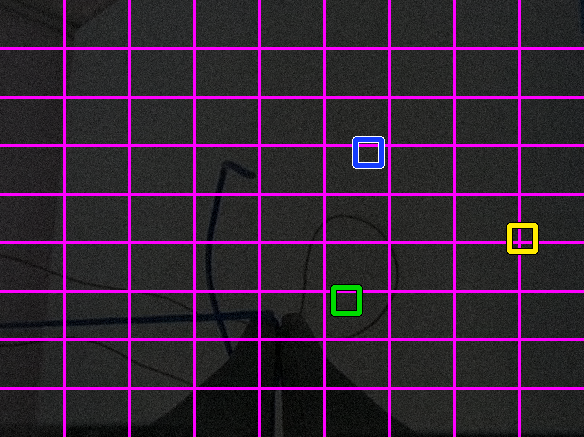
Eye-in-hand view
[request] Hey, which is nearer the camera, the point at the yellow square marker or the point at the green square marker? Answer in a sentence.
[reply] Depth-wise, of the point at the yellow square marker and the point at the green square marker, the nearer is the point at the yellow square marker.
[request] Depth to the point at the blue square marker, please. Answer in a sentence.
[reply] From the lens, the point at the blue square marker is about 50.8 centimeters away.
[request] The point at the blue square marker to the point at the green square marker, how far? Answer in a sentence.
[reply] The segment joining the point at the blue square marker and the point at the green square marker has a length of 12.9 centimeters.
